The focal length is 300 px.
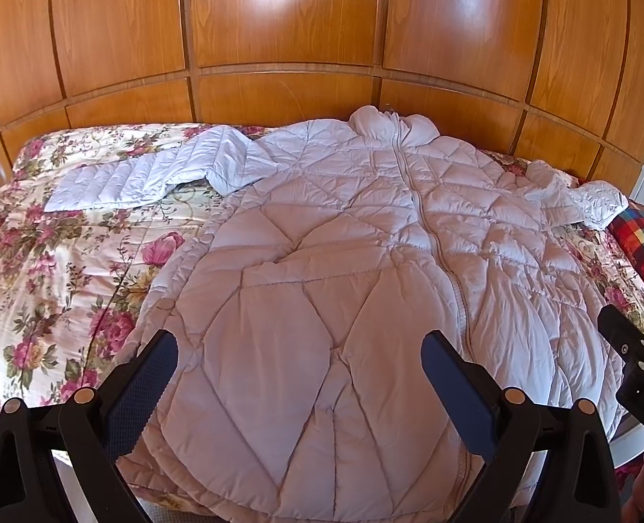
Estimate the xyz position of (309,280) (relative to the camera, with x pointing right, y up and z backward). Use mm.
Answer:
(-9, -15, -230)

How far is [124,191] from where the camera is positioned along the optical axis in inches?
14.61

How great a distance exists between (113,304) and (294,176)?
279 mm

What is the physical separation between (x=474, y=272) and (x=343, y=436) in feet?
0.605

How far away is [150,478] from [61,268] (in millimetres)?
293

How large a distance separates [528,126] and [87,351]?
93.0 cm

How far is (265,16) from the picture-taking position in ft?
1.367

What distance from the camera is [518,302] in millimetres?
224

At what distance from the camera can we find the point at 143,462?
0.468ft

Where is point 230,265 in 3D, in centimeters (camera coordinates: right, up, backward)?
(-7.8, -0.4, -24.6)

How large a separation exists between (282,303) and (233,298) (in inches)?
1.51

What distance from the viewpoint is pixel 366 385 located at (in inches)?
6.93

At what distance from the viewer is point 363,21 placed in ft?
1.409

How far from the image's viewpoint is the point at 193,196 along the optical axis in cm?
39.0

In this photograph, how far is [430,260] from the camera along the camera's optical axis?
0.835 ft

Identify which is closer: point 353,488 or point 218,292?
point 353,488

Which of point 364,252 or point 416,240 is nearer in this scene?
point 364,252

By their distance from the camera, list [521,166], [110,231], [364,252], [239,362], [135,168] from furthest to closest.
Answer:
[521,166] → [135,168] → [110,231] → [364,252] → [239,362]

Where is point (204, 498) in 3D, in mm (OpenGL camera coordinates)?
(-69, -149, -130)

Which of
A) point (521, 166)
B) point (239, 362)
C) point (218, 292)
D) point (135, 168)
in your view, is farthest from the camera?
point (521, 166)

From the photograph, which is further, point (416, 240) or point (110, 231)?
point (110, 231)

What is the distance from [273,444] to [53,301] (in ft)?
0.992

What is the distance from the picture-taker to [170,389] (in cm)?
16.2
